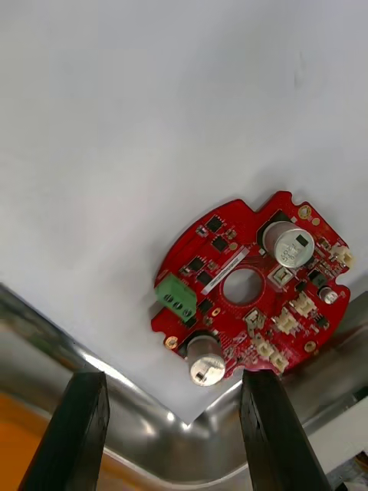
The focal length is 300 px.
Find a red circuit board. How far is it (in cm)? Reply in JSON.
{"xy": [237, 340], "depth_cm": 14.4}
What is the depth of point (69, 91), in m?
0.102
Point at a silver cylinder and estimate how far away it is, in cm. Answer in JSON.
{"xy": [206, 362], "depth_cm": 12.7}
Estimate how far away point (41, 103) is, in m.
0.102
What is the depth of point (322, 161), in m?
0.128
